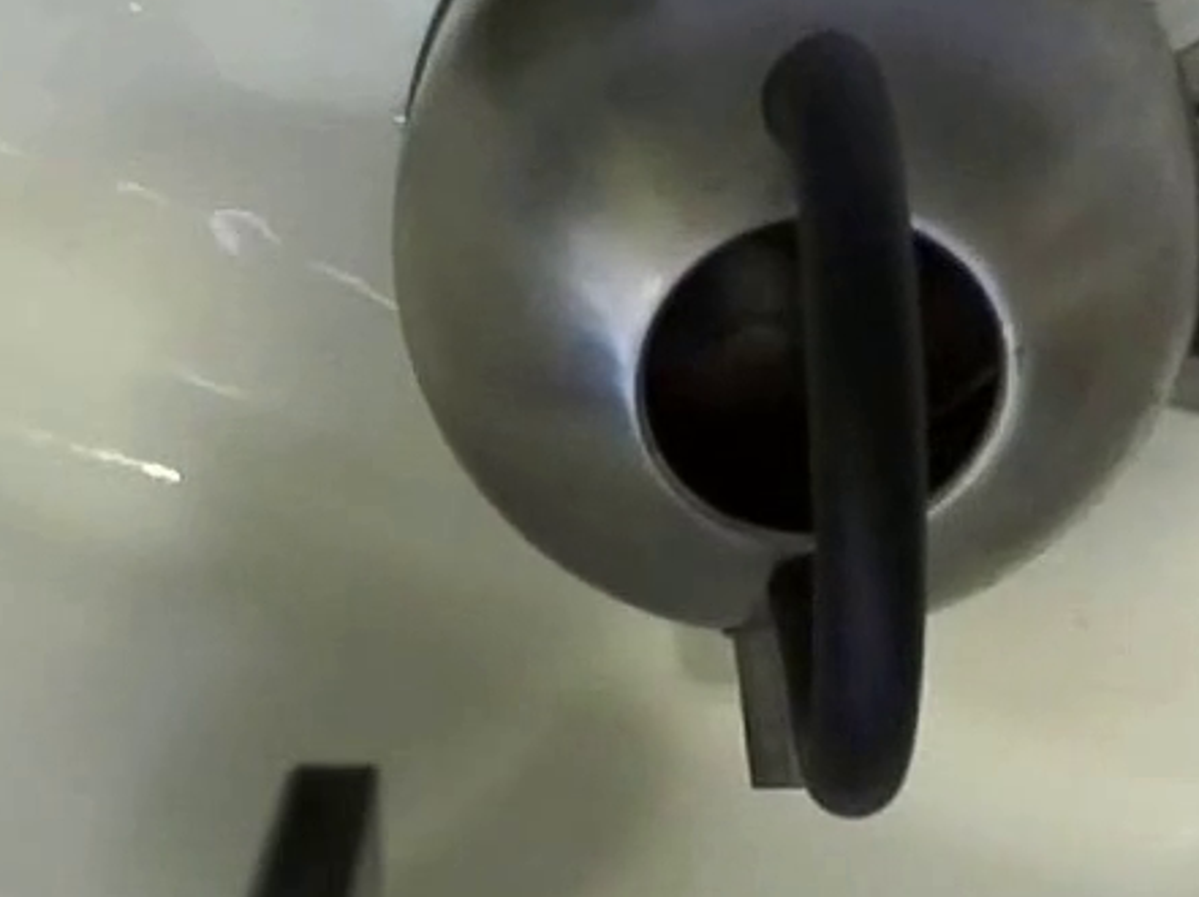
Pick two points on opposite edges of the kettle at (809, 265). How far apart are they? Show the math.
Physical size: about 18.6 cm
Opposite edges: (439, 13), (1111, 471)
Apparent size = sqrt((1111 - 439)^2 + (471 - 13)^2) = 813 px
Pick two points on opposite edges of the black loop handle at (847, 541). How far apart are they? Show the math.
Physical size: about 14.5 cm
Opposite edges: (842, 33), (851, 816)
Apparent size = sqrt((851 - 842)^2 + (816 - 33)^2) = 783 px
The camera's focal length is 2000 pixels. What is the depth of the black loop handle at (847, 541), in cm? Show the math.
Depth = focal length * physical size / apparent size = 2000 * 14.5 / 783 = 37.0 cm
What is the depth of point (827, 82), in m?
0.36
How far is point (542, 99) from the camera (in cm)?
43.5
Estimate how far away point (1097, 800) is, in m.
0.61
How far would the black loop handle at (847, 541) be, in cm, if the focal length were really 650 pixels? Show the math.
Depth = focal length * physical size / apparent size = 650 * 14.5 / 783 = 12.0 cm
